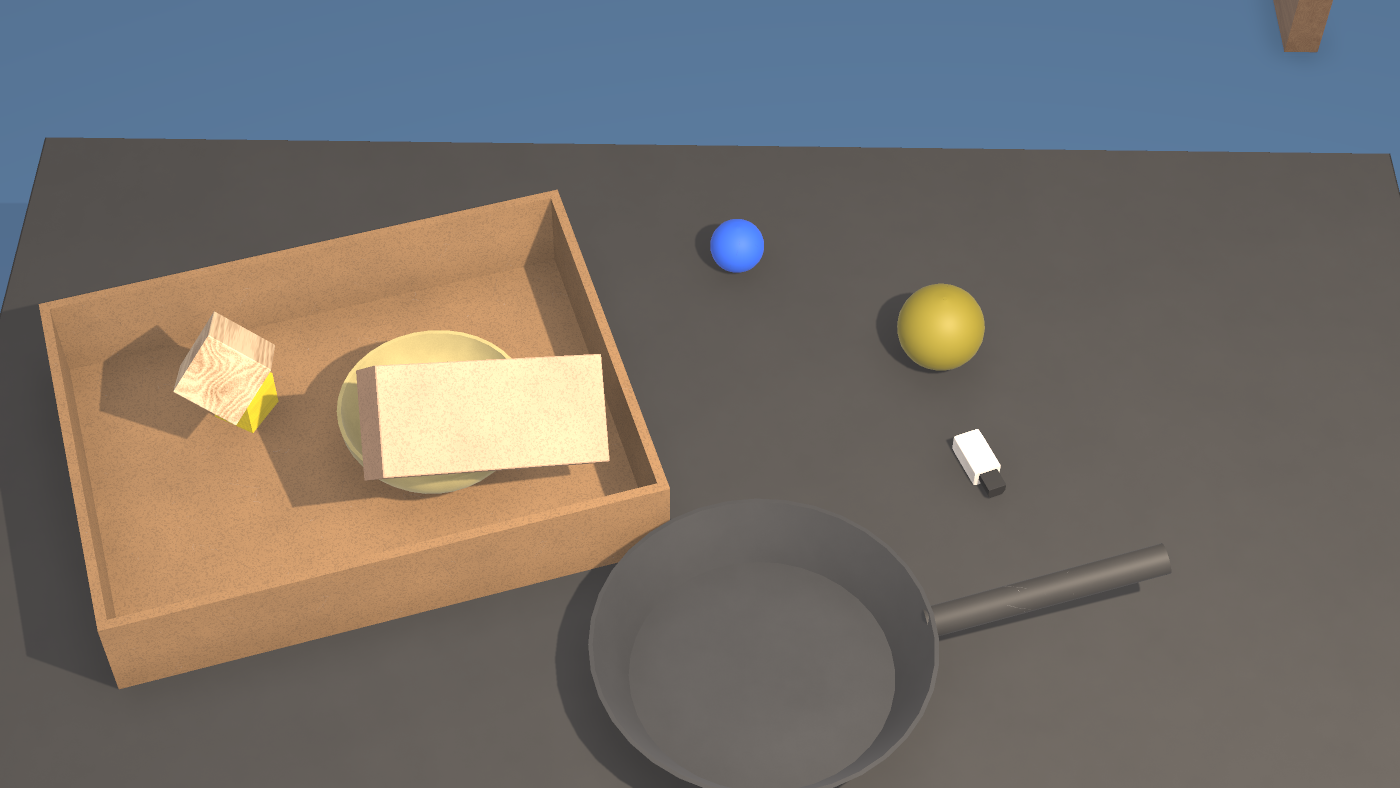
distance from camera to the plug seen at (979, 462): 171cm.
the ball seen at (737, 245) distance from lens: 181cm.
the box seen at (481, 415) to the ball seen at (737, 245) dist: 30cm.
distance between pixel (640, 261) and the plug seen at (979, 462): 33cm.
